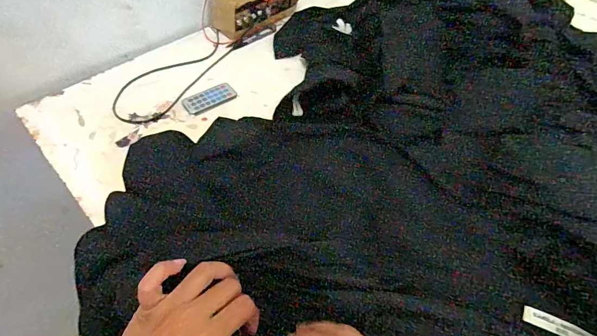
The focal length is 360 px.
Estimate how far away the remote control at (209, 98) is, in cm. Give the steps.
Opposite edges: (184, 109), (233, 89)
Physical span across the line of sight ≈ 8.9 cm
Span in pixels = √((233 - 184)² + (109 - 89)²) = 53 px
Distance = focal length × physical span / span in pixels = 360 × 8.9 / 53 = 60.5 cm
